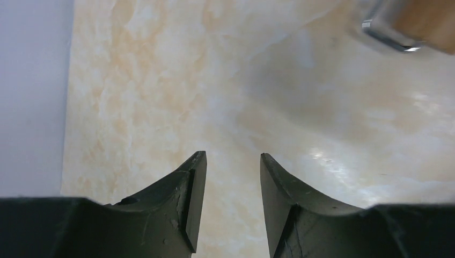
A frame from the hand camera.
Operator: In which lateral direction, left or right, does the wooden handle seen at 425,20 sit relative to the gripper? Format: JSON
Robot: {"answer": "right"}
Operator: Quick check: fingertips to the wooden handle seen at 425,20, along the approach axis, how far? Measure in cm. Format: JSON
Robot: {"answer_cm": 1.9}
